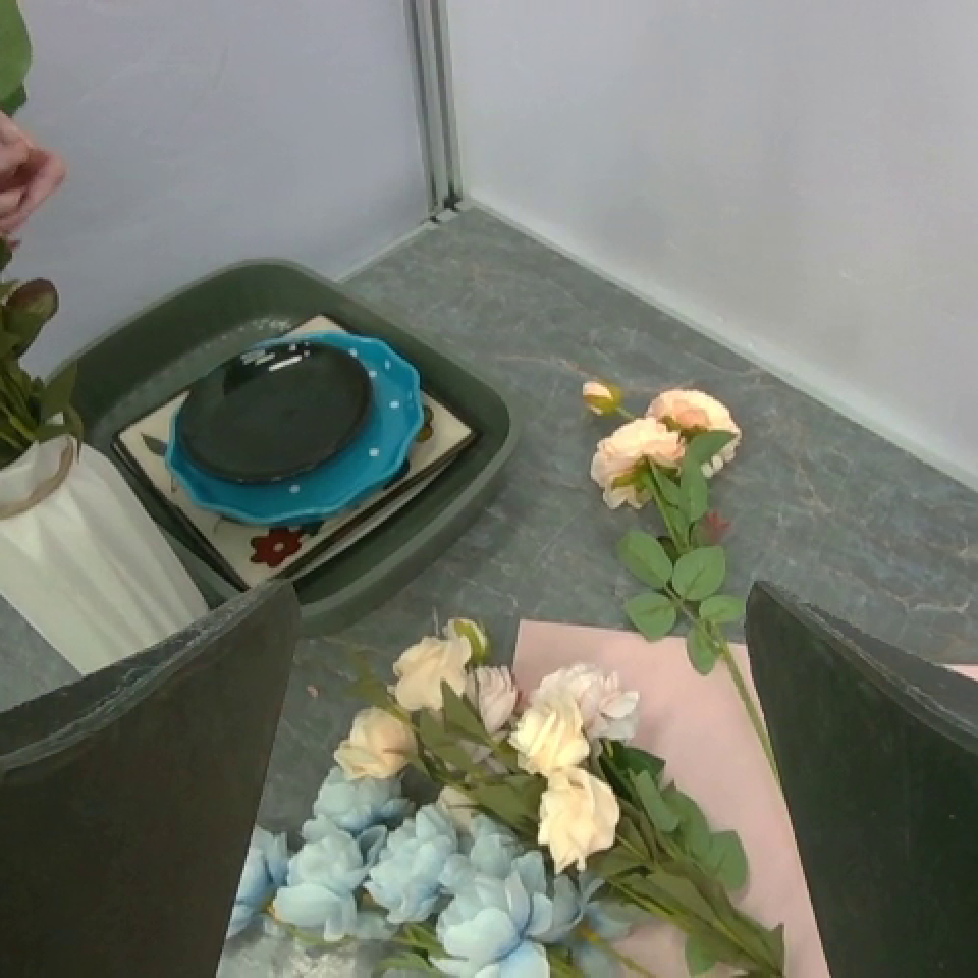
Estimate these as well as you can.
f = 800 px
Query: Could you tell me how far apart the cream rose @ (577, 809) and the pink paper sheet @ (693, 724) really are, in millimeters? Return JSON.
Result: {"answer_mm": 143}
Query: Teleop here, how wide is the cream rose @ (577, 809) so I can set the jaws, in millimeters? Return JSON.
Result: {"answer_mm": 39}
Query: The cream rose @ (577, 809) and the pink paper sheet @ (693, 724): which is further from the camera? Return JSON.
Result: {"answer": "pink paper sheet"}
